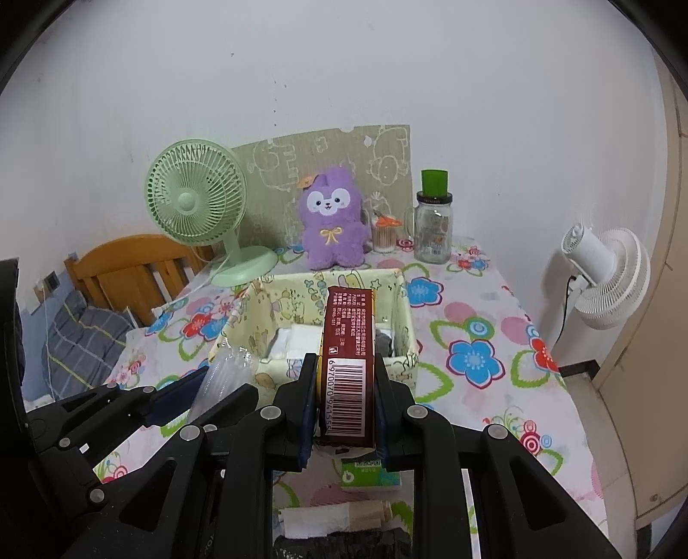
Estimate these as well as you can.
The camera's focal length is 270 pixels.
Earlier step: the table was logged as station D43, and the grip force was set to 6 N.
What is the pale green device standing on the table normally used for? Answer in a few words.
Blowing air to cool people
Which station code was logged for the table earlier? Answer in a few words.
Station D43
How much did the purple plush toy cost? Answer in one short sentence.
I can't tell the plush toy's price from the photo.
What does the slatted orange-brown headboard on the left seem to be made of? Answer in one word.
Wood
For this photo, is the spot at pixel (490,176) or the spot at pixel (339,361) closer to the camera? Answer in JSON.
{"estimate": "spot at pixel (339,361)"}
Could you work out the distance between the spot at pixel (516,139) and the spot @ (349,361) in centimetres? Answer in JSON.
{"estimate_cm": 68.0}
